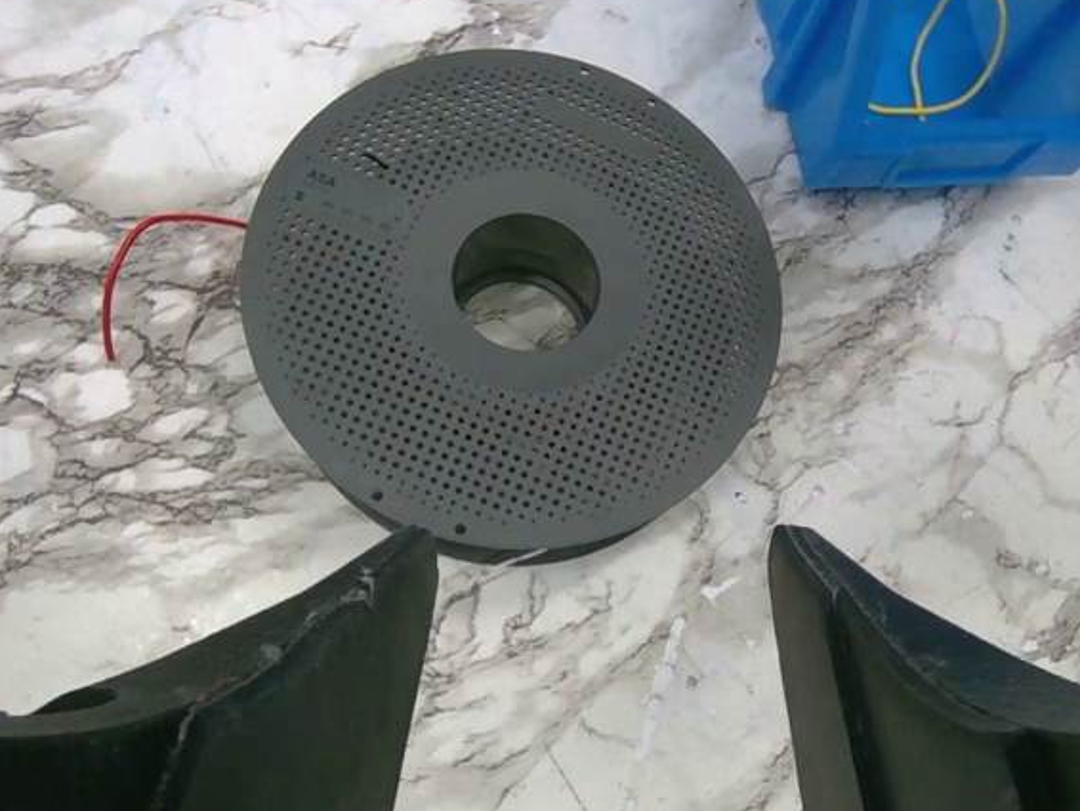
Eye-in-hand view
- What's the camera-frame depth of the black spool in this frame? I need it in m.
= 0.309
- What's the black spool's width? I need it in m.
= 0.196
